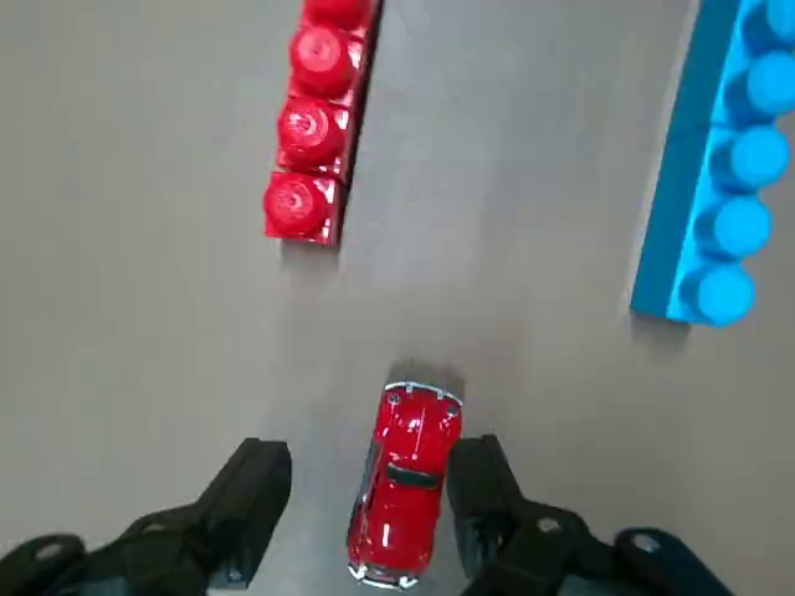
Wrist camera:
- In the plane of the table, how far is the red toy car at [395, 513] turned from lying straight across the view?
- approximately 75°
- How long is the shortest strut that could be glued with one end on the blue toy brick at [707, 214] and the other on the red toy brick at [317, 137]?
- approximately 6.4 in
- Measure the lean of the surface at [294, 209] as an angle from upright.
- approximately 83°
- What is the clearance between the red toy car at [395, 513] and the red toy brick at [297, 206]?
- approximately 3.1 in
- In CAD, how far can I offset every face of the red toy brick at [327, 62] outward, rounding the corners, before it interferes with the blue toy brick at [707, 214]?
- approximately 6.4 in
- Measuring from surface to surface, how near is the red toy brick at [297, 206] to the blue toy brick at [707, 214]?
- approximately 6.4 in
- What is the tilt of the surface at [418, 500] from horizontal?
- approximately 12°
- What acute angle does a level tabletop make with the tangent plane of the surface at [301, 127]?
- approximately 4°
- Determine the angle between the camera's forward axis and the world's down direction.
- approximately 5°
